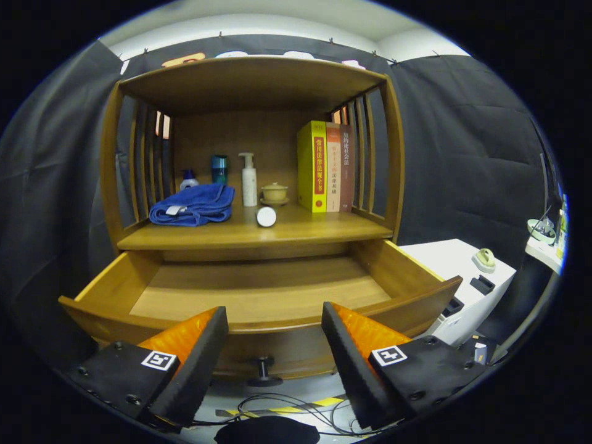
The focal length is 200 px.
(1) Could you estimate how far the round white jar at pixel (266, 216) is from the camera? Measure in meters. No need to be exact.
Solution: 0.40 m
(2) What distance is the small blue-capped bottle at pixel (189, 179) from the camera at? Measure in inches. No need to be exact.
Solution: 22 in
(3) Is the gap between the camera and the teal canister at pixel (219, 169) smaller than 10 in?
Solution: No
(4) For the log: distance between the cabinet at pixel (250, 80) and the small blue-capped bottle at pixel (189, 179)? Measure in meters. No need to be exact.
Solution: 0.39 m
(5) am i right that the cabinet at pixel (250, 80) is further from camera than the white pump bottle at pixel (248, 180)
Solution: No
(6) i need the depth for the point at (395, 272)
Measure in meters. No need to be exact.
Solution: 0.36 m
